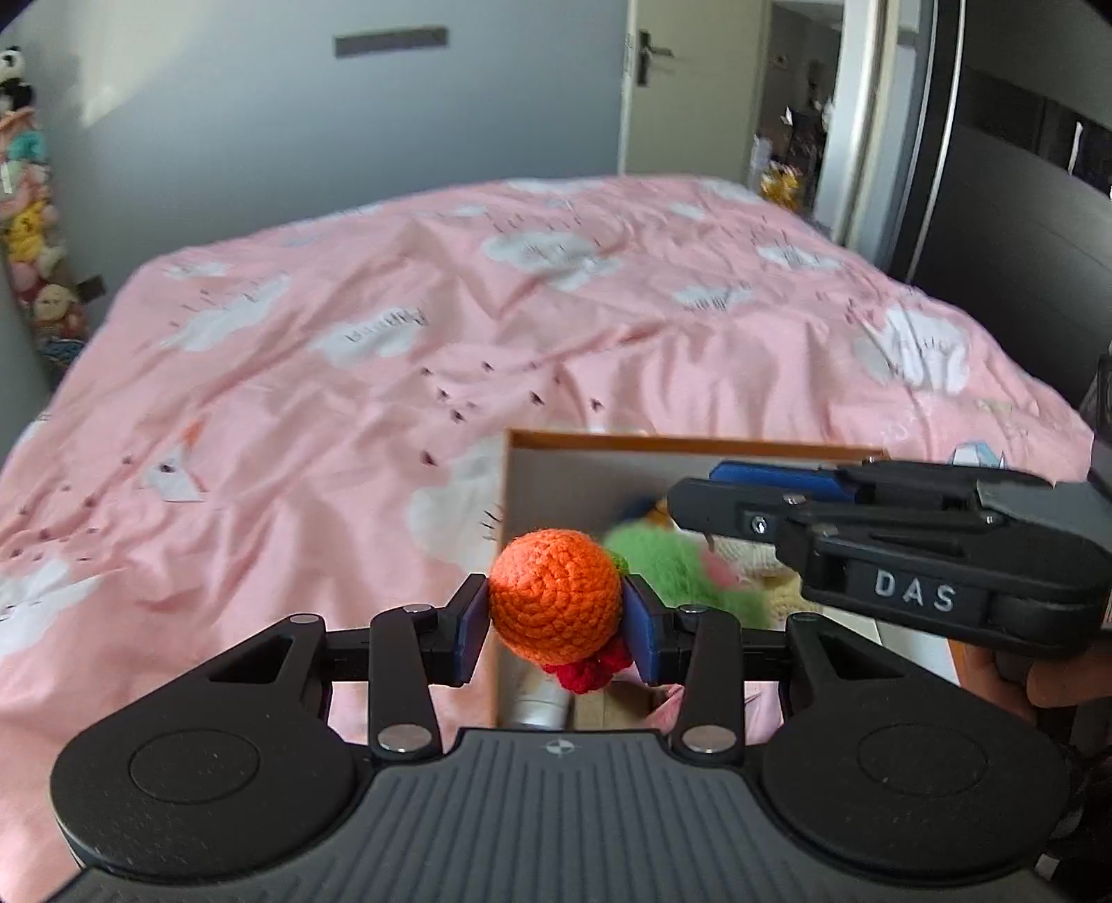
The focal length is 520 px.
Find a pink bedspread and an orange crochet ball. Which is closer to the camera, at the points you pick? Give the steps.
Pink bedspread: pixel (276, 431), depth ≈ 45.8 cm
Orange crochet ball: pixel (554, 581), depth ≈ 13.2 cm
Comparison: 13.2 < 45.8
Closer: orange crochet ball
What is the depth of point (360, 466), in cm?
41.1
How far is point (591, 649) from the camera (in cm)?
13.1
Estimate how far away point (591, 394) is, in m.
0.51
